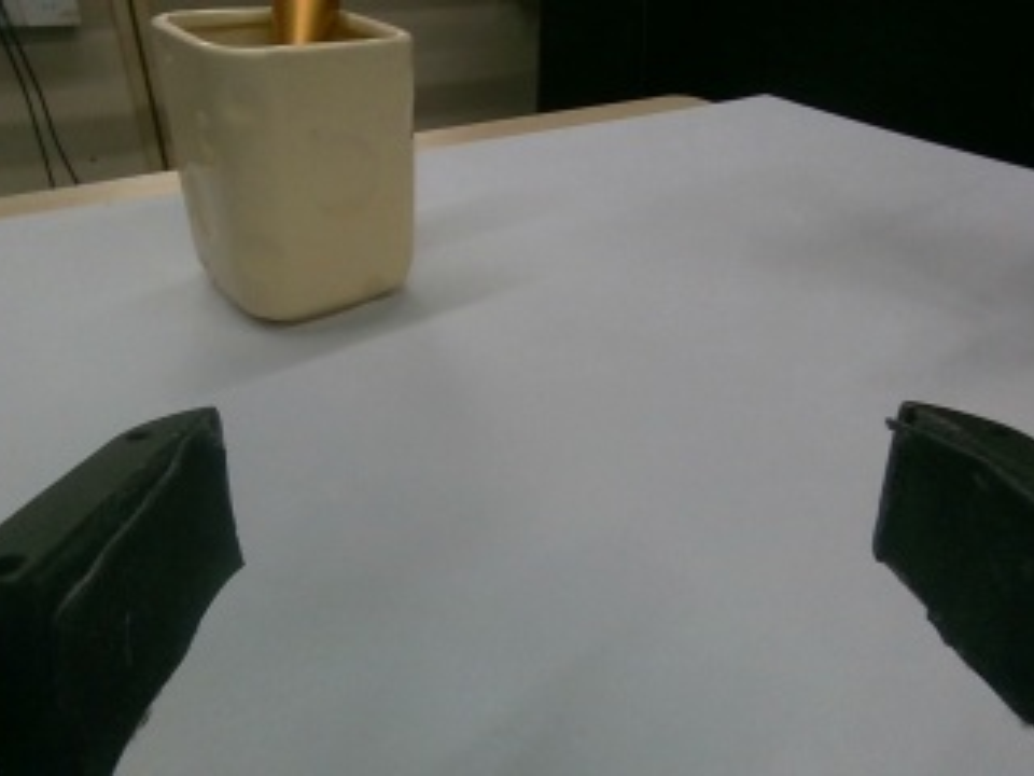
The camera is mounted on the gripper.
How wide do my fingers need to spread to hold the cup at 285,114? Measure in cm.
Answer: 9.4 centimeters.
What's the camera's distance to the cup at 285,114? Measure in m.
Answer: 0.245 meters.
